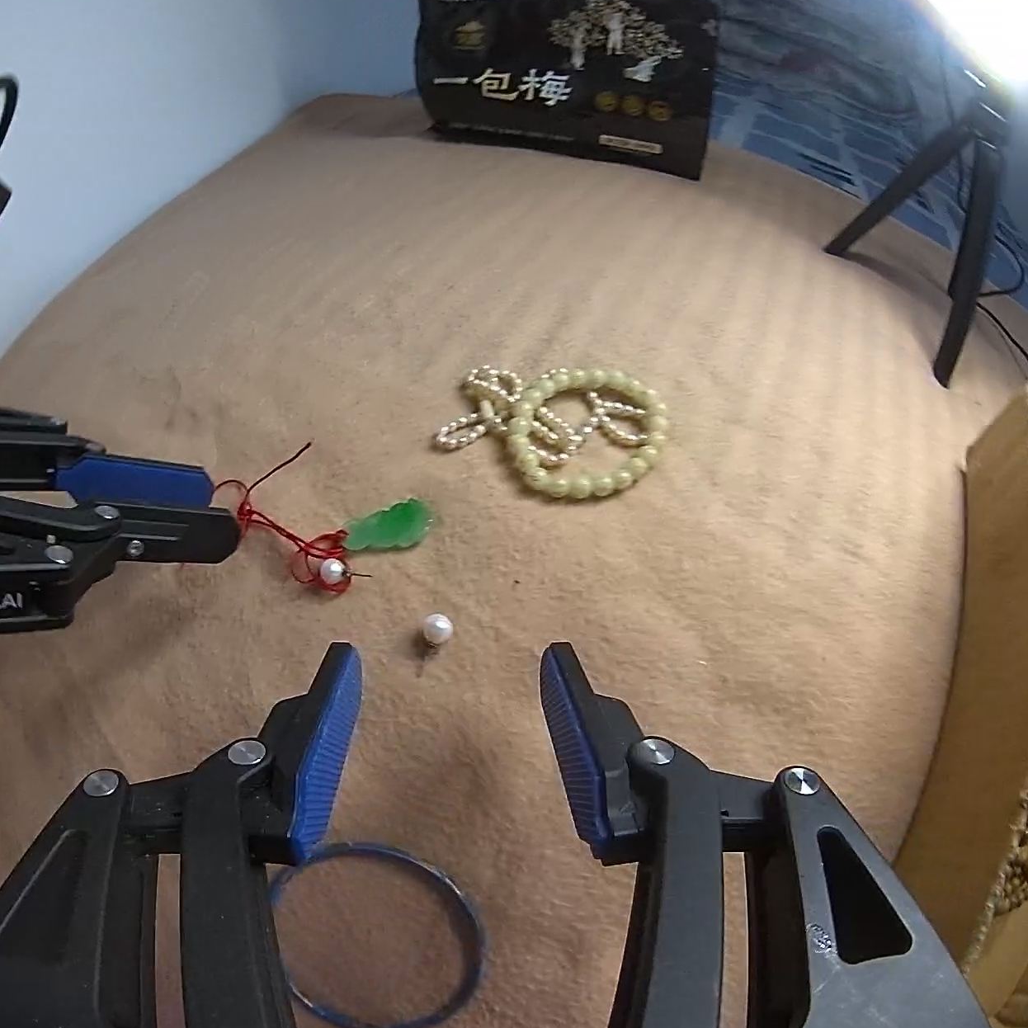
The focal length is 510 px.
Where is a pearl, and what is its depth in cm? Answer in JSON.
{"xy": [436, 629], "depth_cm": 15.1}
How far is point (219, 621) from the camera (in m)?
0.168
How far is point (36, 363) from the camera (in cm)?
28.8
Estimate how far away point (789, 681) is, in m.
0.129
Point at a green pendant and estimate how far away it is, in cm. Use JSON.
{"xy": [389, 529], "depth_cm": 17.4}
